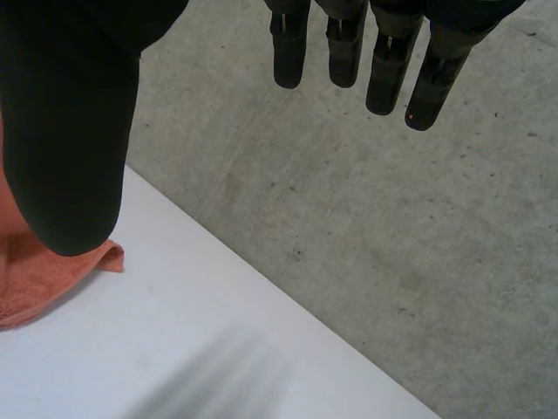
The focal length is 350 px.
How far from the camera would you say the spot at [481, 310] is? Answer in a sentence.
It's about 54.3 cm away.
In terms of distance from the camera, does the spot at [29, 392] exceed the spot at [450, 101]? (Y/N)
N
the camera and the spot at [135, 333] more than 20 cm apart? (Y/N)
Y
